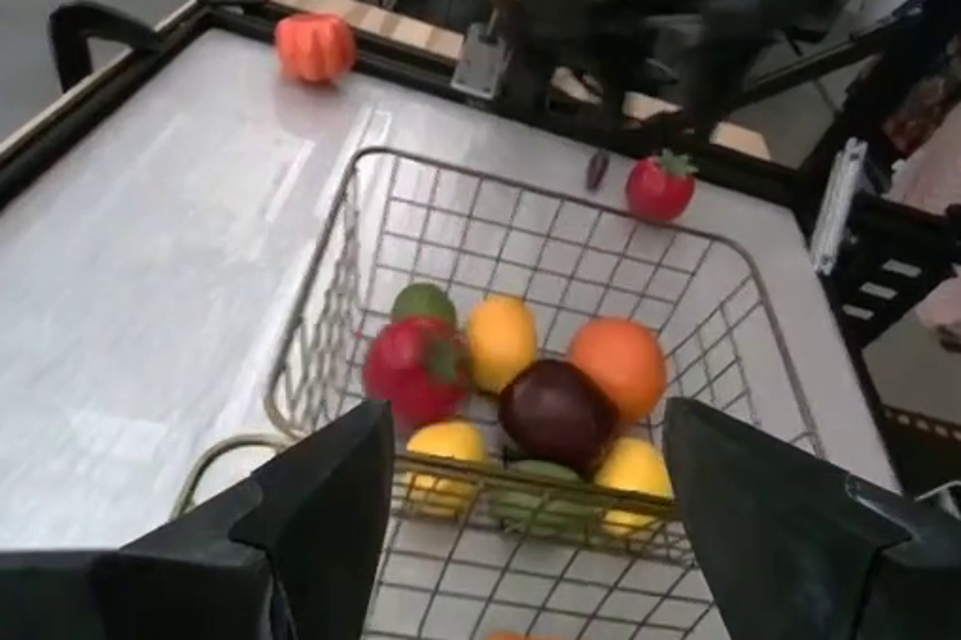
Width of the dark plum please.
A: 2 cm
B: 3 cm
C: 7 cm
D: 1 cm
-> C
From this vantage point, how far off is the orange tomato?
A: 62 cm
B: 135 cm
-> A
